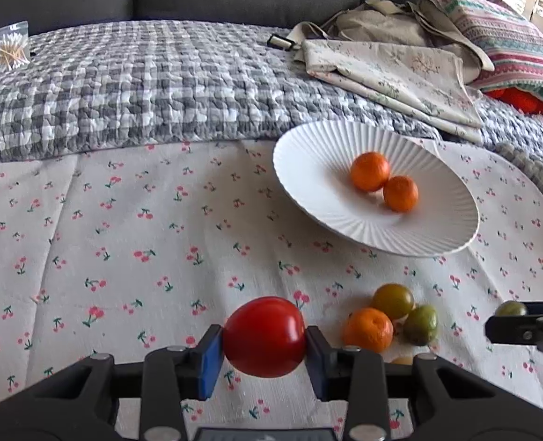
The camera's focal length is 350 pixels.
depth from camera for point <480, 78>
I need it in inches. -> About 23.1 in.
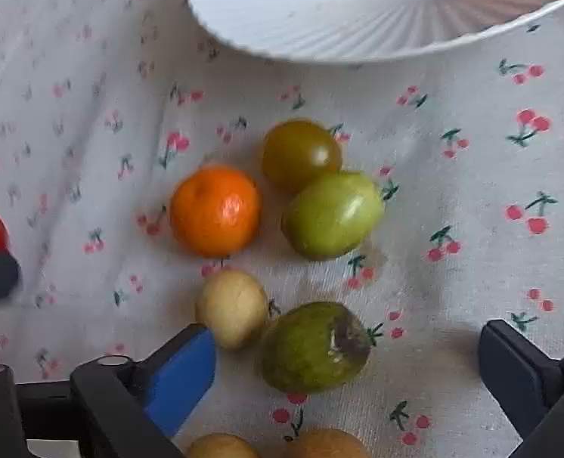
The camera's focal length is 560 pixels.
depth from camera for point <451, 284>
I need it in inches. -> About 6.8 in.
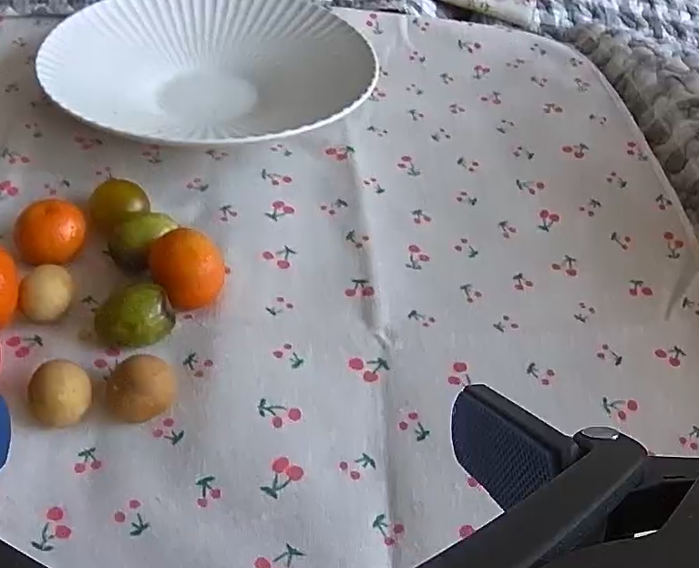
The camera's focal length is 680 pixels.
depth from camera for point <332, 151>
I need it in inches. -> About 16.1 in.
